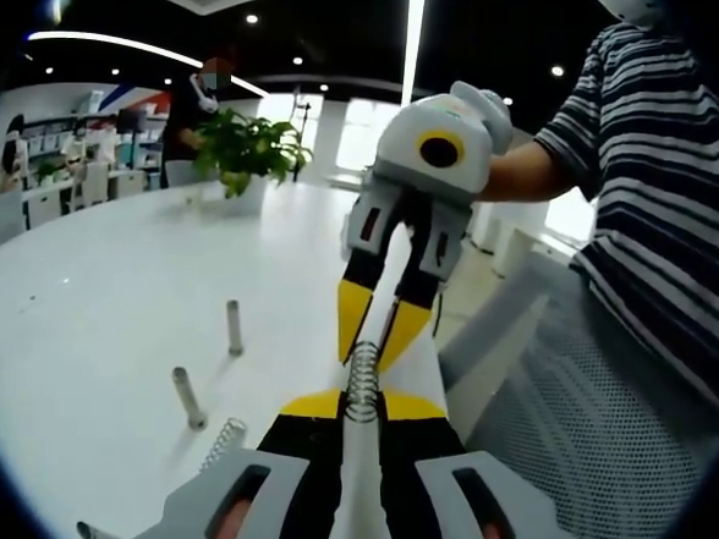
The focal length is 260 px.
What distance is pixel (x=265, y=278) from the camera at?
15.5 inches
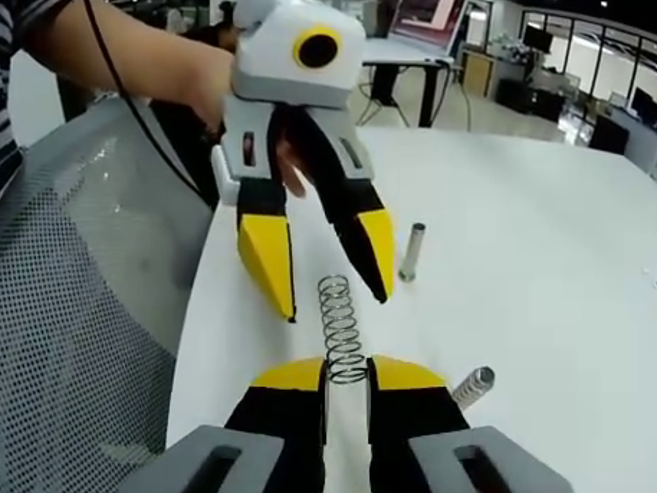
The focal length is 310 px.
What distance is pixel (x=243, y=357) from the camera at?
8.3 inches
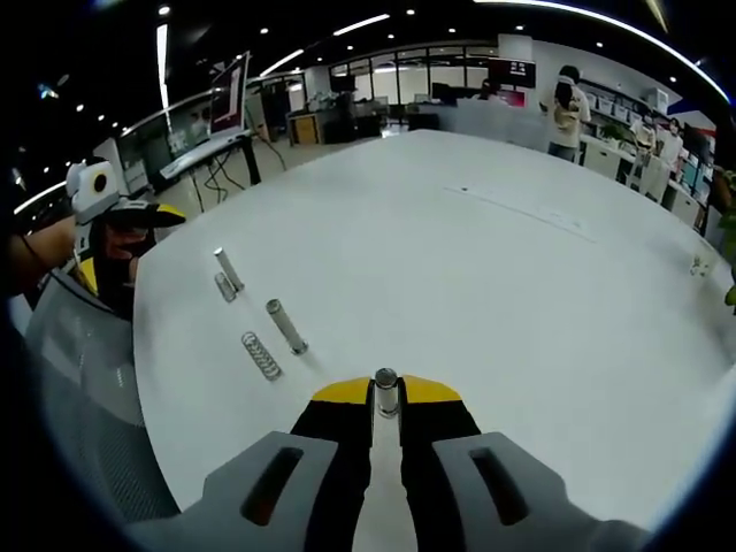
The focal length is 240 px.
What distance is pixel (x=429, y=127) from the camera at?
156.3 inches
